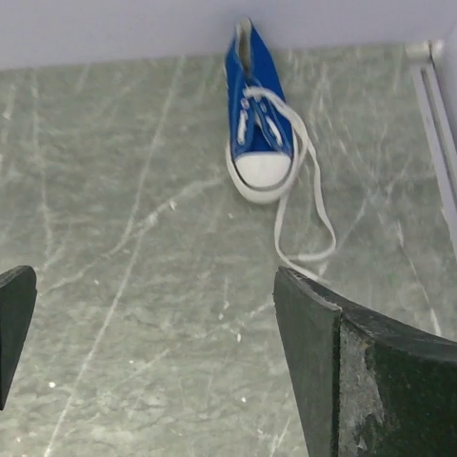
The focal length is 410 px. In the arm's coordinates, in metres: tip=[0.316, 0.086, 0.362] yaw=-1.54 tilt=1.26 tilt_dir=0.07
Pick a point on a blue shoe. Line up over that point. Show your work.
Blue shoe: pixel (261, 156)
Spot straight below the gripper: (199, 358)
Error right in the picture ~ 0.085 m
Error up in the picture ~ 0.237 m
Picture right, in the arm's axes = (cos(yaw), sin(yaw)) = (cos(-1.54), sin(-1.54)) = (0.031, -1.000)
Picture up, in the arm's axes = (-sin(yaw), cos(yaw)) = (1.000, 0.031)
Move = error right * picture right + error up * picture up = 0.085 * (0.031, -1.000) + 0.237 * (1.000, 0.031) = (0.240, -0.078) m
Goal = tip + move = (0.316, 0.086) + (0.240, -0.078) = (0.556, 0.008) m
Distance to move = sqrt(0.240**2 + (-0.078)**2) = 0.252 m
Already lined up (within 0.02 m)? 0.252 >= 0.02, so no
